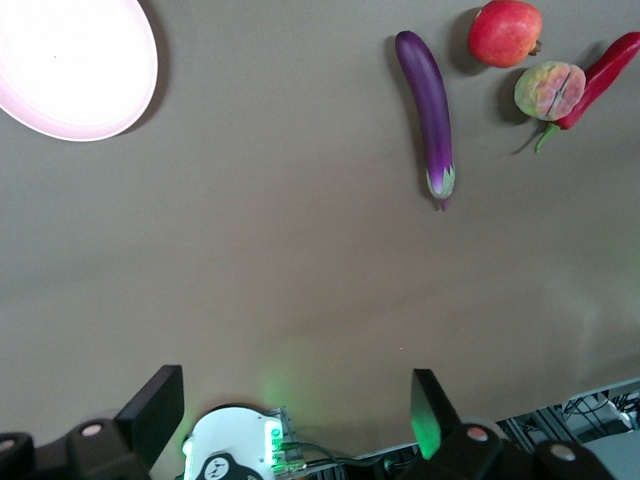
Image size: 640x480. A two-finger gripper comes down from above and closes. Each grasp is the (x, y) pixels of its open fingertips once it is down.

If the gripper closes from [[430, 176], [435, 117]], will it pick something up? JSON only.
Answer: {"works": false, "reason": "too_narrow"}

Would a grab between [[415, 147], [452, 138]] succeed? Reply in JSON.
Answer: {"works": true}

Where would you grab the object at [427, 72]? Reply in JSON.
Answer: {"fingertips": [[402, 105], [455, 129]]}

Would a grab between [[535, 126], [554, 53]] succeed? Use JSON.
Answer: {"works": true}

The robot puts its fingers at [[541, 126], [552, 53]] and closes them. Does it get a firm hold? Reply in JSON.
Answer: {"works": true}

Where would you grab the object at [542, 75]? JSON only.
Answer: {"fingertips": [[534, 126], [557, 53]]}

